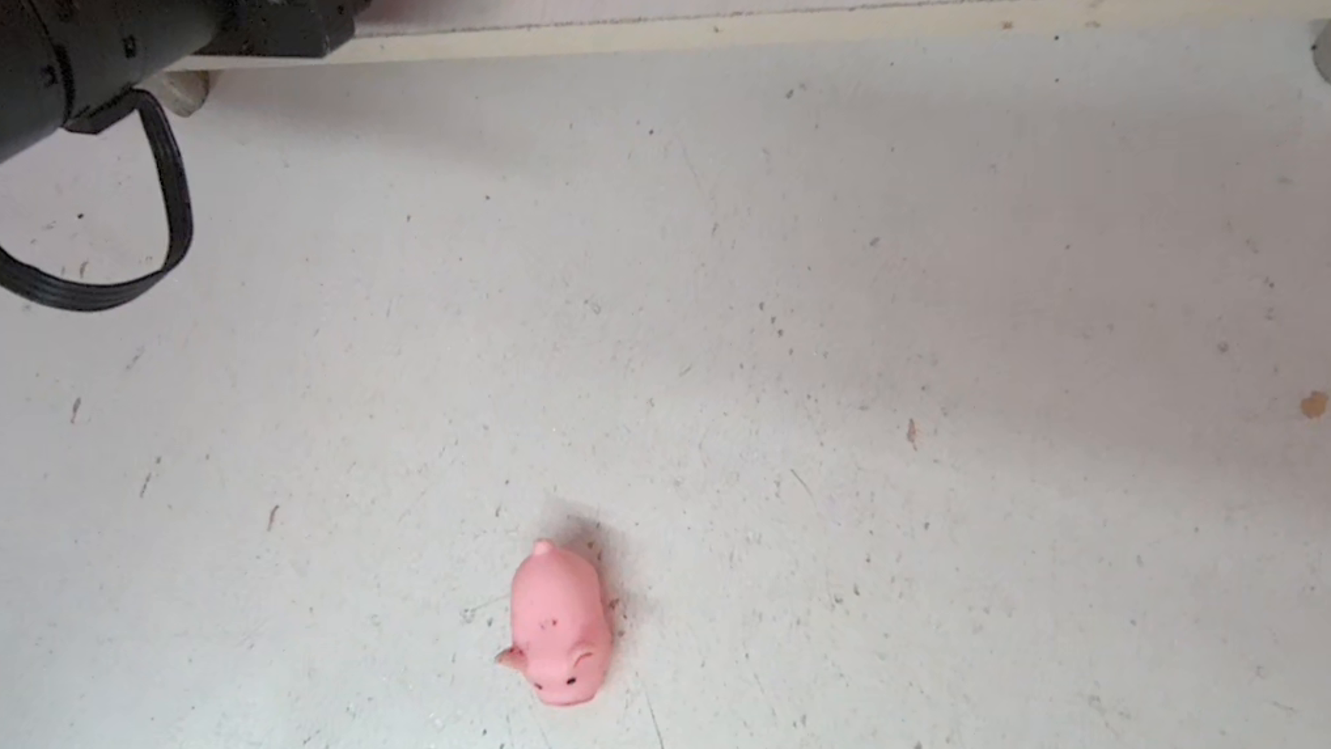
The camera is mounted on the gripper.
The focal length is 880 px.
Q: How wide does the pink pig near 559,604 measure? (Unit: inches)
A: approximately 1.3 inches
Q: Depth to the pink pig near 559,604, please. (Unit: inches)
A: approximately 11.3 inches
